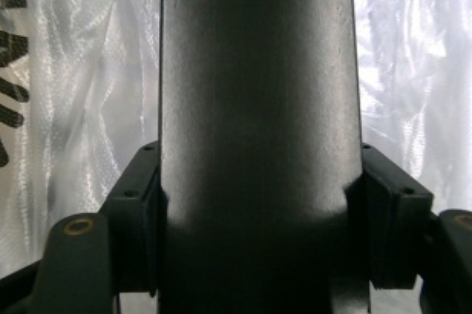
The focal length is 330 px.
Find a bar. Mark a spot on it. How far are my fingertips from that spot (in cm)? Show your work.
Where the fingertips would meet: pixel (252, 164), depth: about 11.2 cm
Bar: pixel (258, 109), depth: about 8.1 cm
Forward = object depth - fingertip depth = 8.1 - 11.2 = -3.1 cm
Right of the fingertips: about -0.1 cm
Down from the fingertips: about -1.6 cm
Total distance = sqrt(forward^2 + right^2 + down^2) = sqrt((-3.1)^2 + (-0.1)^2 + (-1.6)^2) = 3.5 cm
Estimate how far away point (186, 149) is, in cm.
8.0
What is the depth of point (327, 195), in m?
0.079
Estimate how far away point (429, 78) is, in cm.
14.8
